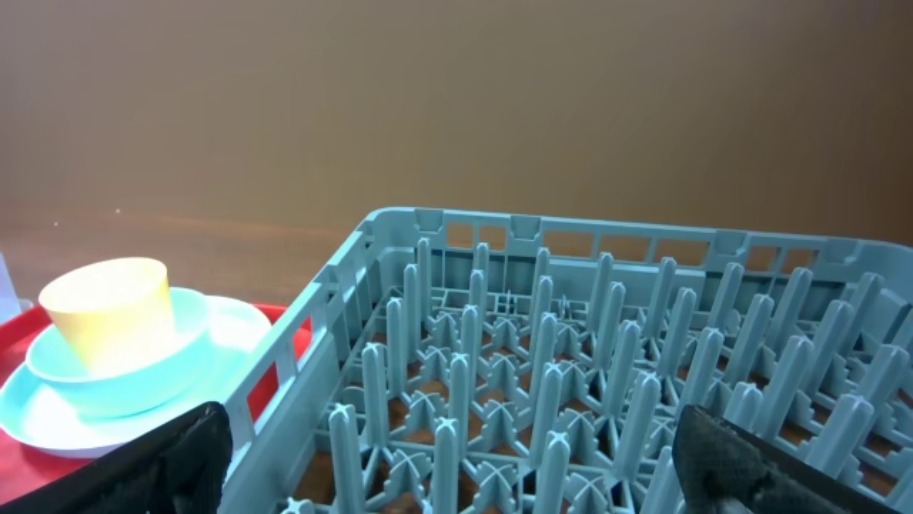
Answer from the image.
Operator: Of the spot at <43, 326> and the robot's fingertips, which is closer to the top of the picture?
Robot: the spot at <43, 326>
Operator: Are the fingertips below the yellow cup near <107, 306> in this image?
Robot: yes
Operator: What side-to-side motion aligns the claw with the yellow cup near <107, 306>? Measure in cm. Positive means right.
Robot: -23.0
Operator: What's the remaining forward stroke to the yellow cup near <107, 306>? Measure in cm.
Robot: 19.0
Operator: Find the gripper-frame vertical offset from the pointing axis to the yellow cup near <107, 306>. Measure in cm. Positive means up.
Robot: -8.6
